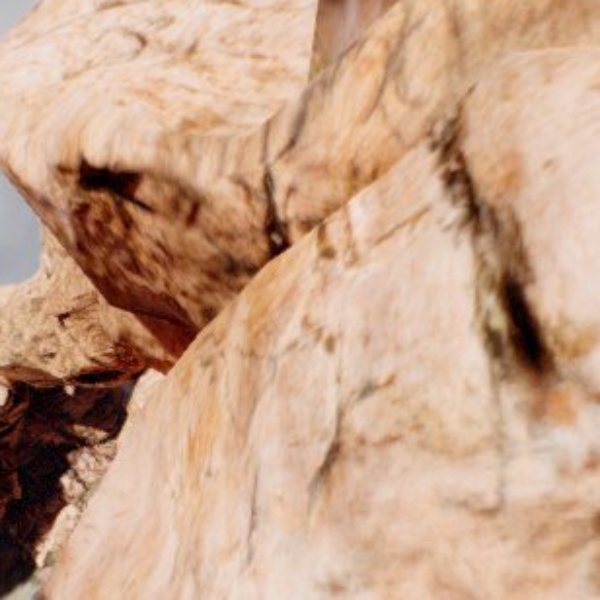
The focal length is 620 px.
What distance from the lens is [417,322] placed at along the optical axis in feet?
18.0

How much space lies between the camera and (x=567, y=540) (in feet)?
13.9

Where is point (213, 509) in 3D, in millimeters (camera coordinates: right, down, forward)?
(-1049, 2523, 7114)

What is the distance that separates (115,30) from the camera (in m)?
15.7

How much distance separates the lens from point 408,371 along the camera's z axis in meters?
5.32

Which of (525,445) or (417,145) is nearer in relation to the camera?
(525,445)

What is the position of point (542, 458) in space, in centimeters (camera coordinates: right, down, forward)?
(164, 111, 433)

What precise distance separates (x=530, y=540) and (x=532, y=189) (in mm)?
2574

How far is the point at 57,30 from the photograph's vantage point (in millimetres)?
16768

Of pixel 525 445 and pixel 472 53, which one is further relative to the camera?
pixel 472 53

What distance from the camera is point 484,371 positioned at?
476 cm

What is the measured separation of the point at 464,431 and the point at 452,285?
1.24m

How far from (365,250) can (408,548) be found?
3255 mm

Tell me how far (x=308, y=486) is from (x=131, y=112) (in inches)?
308

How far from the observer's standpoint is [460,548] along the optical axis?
15.1 ft

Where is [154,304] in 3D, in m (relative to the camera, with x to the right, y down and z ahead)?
(-3.33, 0.17, 14.08)

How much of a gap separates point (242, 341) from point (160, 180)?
10.6 feet

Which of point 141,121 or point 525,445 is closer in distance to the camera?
point 525,445

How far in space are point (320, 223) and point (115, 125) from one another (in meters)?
4.53

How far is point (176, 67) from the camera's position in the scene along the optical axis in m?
13.3

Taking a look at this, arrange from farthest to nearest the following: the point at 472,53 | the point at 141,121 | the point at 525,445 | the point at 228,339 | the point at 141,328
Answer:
1. the point at 141,328
2. the point at 141,121
3. the point at 228,339
4. the point at 472,53
5. the point at 525,445

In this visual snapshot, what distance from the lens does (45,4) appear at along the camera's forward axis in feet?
62.1

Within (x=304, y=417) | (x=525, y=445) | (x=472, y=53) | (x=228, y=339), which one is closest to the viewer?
(x=525, y=445)
